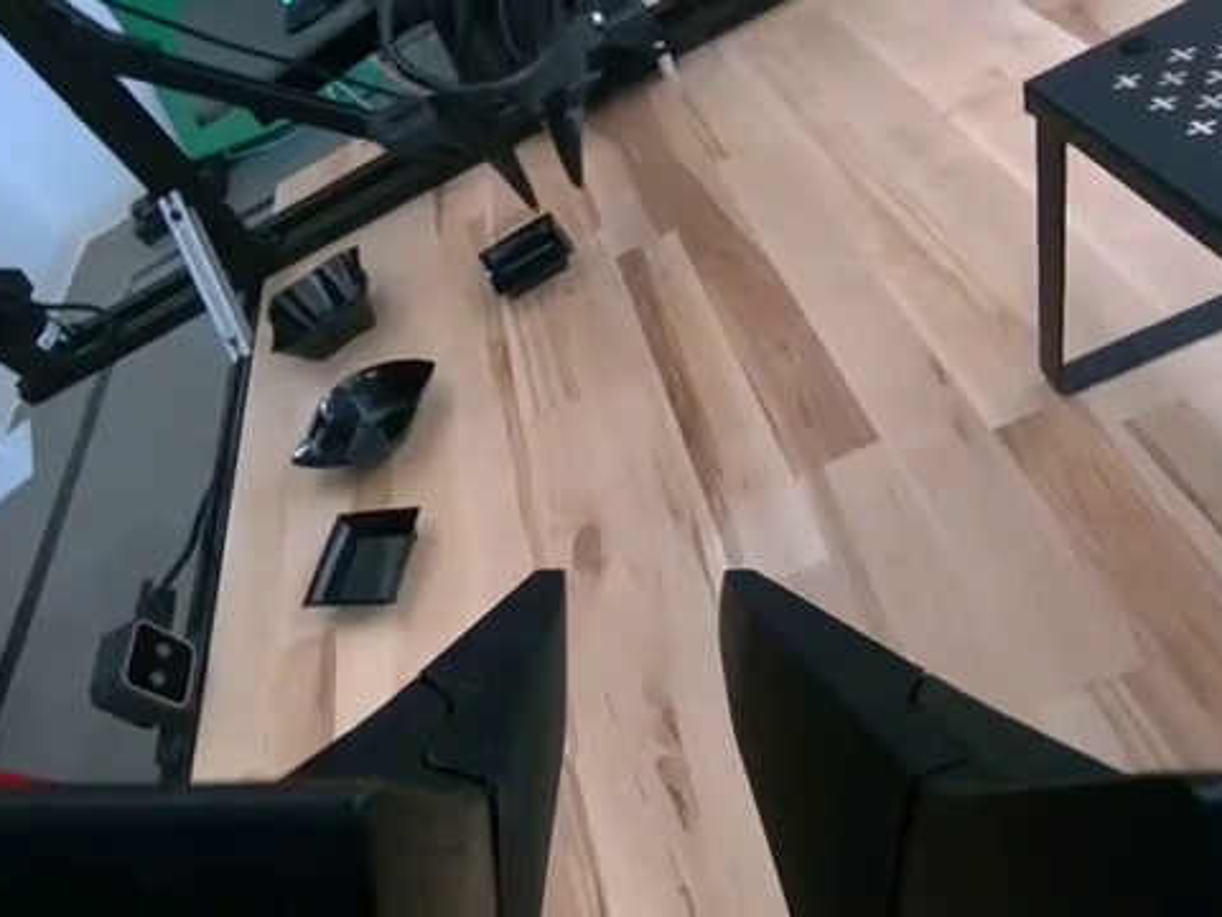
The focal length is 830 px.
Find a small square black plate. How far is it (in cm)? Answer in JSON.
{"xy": [365, 551], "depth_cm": 48.4}
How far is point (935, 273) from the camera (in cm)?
43.7
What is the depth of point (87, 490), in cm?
237.6
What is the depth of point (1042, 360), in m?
0.367
